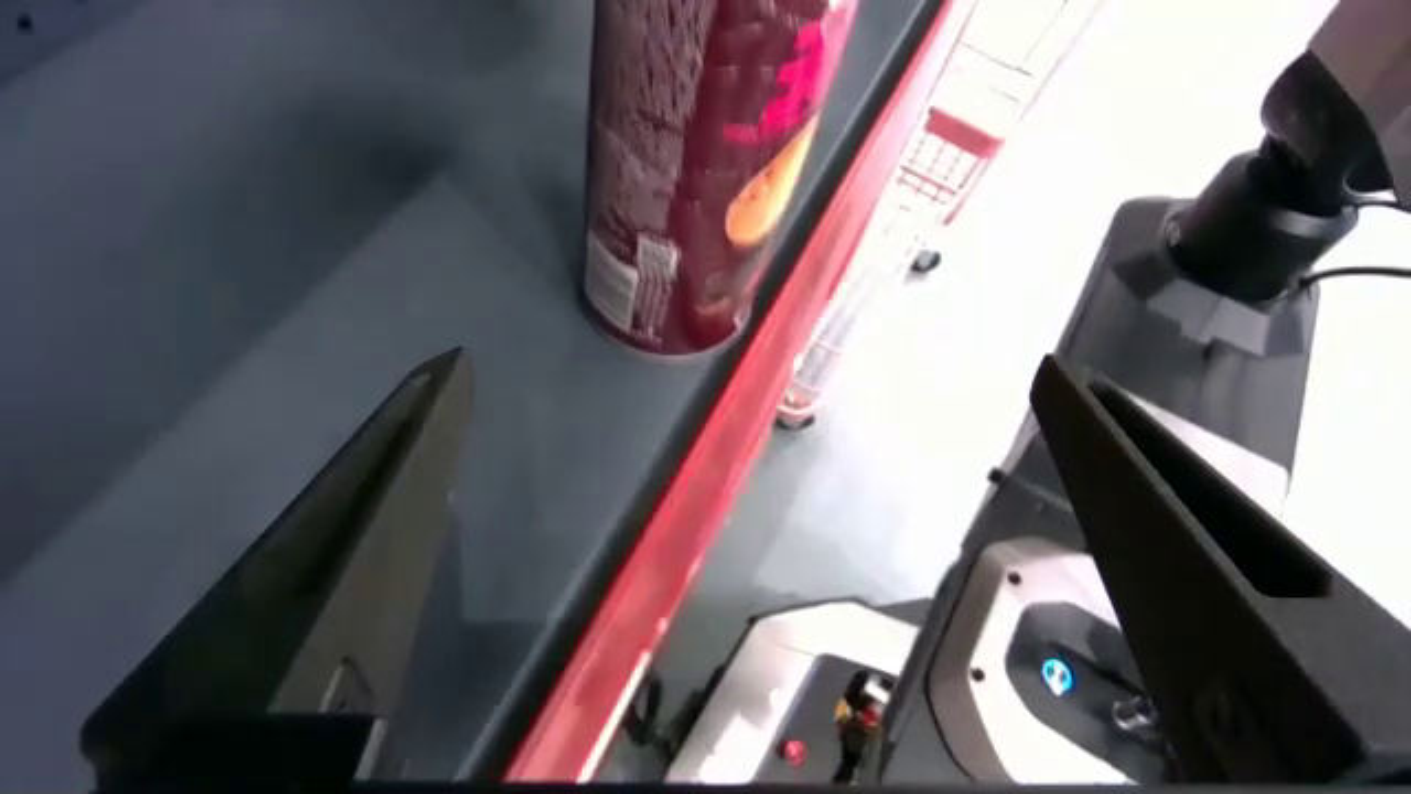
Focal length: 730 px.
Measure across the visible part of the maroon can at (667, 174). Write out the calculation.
Actual size ≈ 5.9 cm
Opposite edges: (591, 172), (796, 179)
Size in the image = √((796 − 591)² + (179 − 172)²) = 205 px
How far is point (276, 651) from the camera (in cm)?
7.0
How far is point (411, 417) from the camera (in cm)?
10.5
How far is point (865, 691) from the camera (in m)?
0.982
